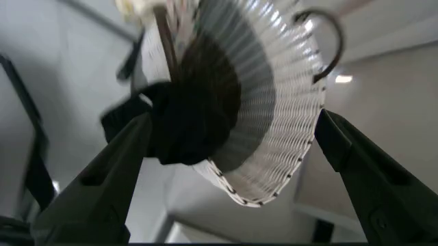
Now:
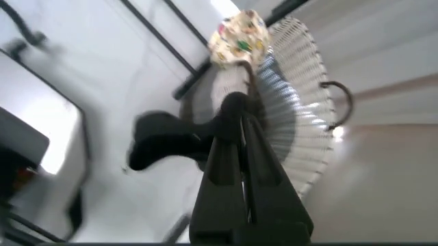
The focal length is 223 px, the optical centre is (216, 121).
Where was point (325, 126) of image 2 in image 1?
[309, 77]
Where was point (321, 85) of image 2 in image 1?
[295, 18]
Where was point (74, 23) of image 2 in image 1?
out of view
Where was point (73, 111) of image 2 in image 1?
out of view
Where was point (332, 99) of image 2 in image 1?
[313, 35]
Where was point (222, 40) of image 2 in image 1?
out of view
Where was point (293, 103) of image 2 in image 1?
[265, 53]
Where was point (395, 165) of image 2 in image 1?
[403, 100]
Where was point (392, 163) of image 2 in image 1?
[399, 99]
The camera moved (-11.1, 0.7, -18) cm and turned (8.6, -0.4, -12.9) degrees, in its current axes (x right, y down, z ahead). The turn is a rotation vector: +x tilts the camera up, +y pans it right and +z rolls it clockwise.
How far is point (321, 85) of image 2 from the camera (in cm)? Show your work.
Same point in image 1: (295, 18)
Lens distortion: small
Without the rotation = (295, 18) rotated by (-8.6, 0.4, 12.9) degrees = (309, 75)
Shift in x = 309 - 321 = -12 px
Pixels from centre = 309 - 216 = 93 px
Depth = (focal length * move right - pixels from centre * move ahead) / shift = (223 * (-11.1) - 93 * (-18)) / (-12) = (-2475.3 - (-1674)) / (-12) = -801.3 / (-12) = 66.8 cm
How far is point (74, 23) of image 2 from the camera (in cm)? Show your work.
Same point in image 1: out of view, so can't triangulate
Estimated depth ≈ 75.2 cm
